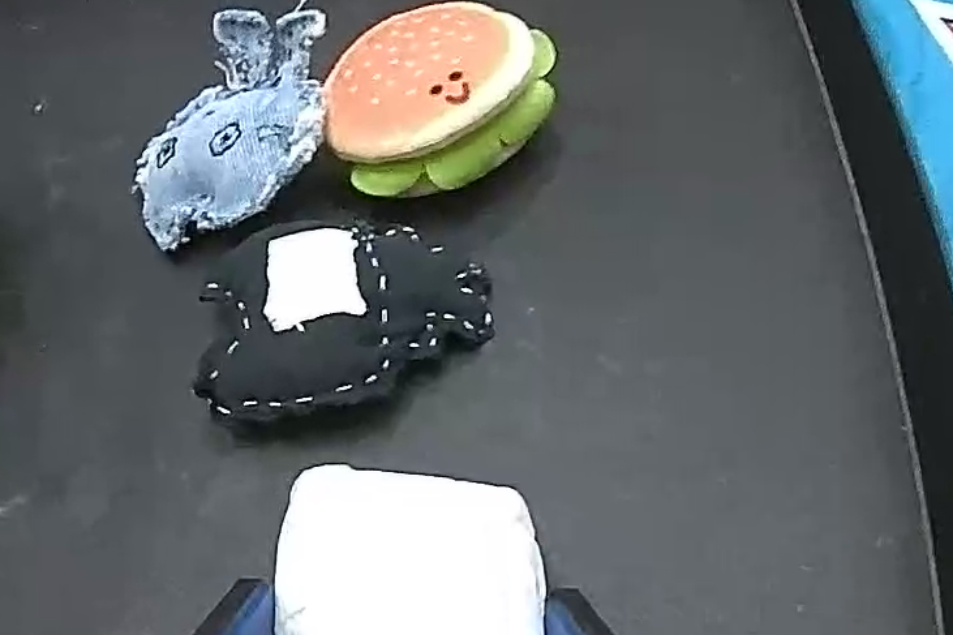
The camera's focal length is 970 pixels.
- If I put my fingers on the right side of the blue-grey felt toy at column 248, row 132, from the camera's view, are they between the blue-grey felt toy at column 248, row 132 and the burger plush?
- Yes.
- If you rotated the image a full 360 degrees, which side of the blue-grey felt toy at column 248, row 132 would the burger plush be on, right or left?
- Right.
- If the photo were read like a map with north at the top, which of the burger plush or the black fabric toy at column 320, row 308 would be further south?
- The black fabric toy.
